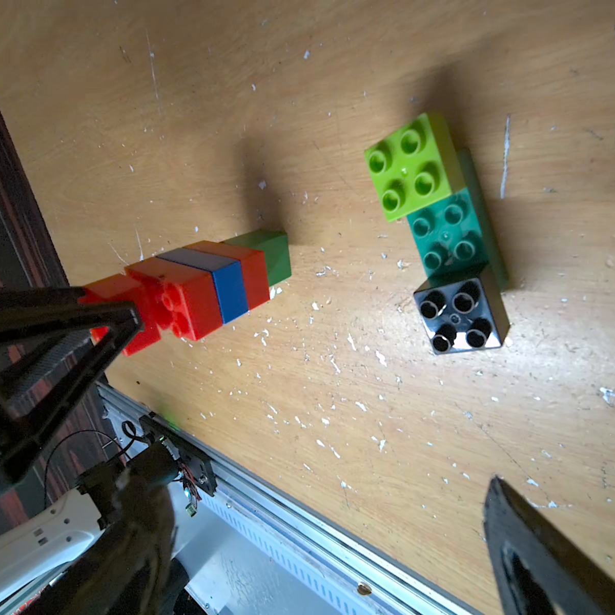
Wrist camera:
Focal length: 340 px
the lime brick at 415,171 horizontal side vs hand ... right
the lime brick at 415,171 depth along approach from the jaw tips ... 3.4 in
